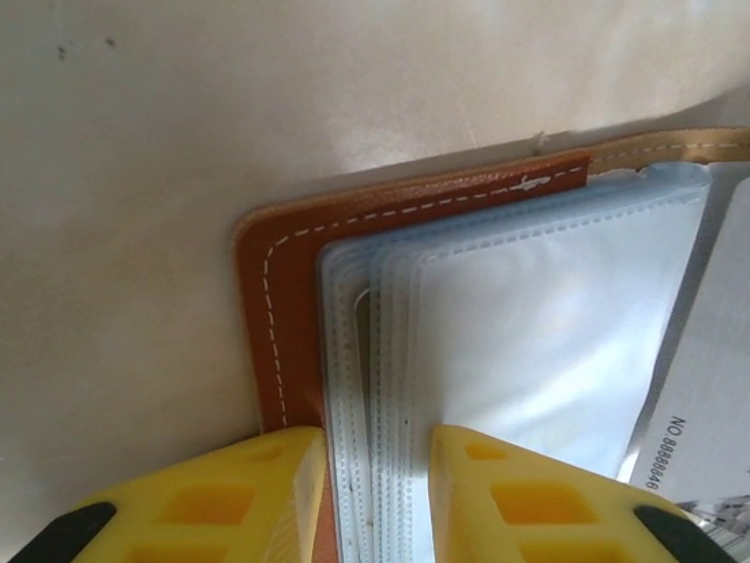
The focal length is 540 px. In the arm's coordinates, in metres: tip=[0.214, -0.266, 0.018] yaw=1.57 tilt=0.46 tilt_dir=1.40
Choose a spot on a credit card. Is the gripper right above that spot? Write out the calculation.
Credit card: at (745, 331)
Where the gripper would land: (372, 449)
Offset right in the picture ≈ 0.074 m
Offset up in the picture ≈ 0.011 m
Picture right, in the arm's axes = (cos(yaw), sin(yaw)) = (cos(1.57), sin(1.57)) = (0.001, 1.000)
Picture up, in the arm's axes = (-sin(yaw), cos(yaw)) = (-1.000, 0.001)
Move = offset right · picture right + offset up · picture up = 0.074 · (0.001, 1.000) + 0.011 · (-1.000, 0.001) = (-0.011, 0.074) m
Target = tip + move = (0.214, -0.266) + (-0.011, 0.074) = (0.203, -0.192) m
Length of the move = √((-0.011)² + 0.074²) = 0.075 m
Lined up (within 0.02 m)? 0.075 ≥ 0.02, so no
